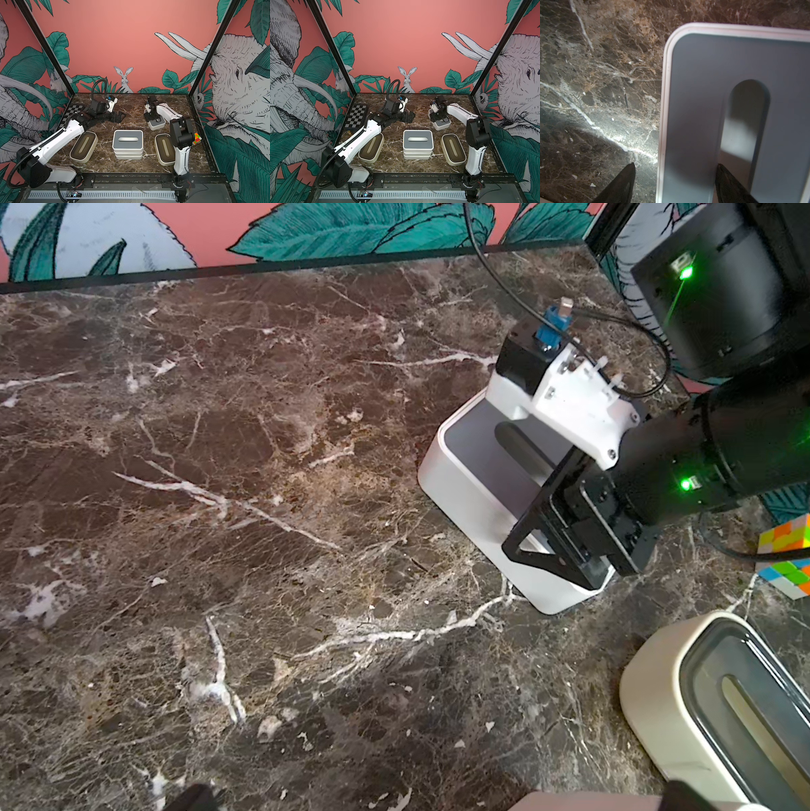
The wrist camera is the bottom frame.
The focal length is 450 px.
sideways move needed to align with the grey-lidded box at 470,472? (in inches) For the grey-lidded box at 470,472: 1.2 in to the right.
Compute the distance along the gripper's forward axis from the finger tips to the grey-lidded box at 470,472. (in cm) Approx. 28.3 cm.
